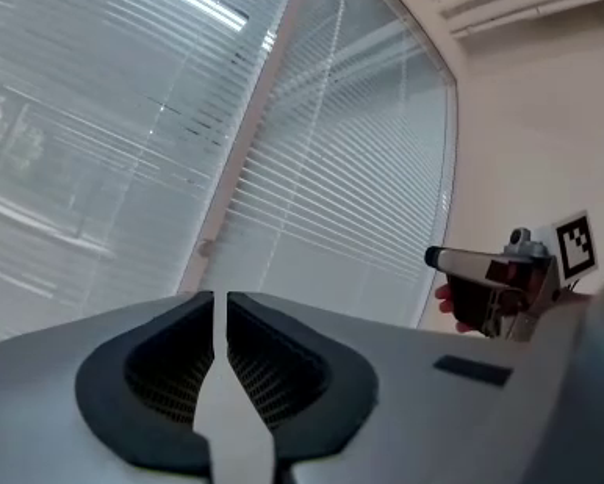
depth reading for the spot at pixel column 323, row 343 ... 8.3 centimeters.
the spot at pixel column 39, row 163 depth (from camera) ... 20.4 centimeters.
3D dist the spot at pixel column 273, row 63 to the spot at pixel column 140, row 93 ... 29.6 centimeters.
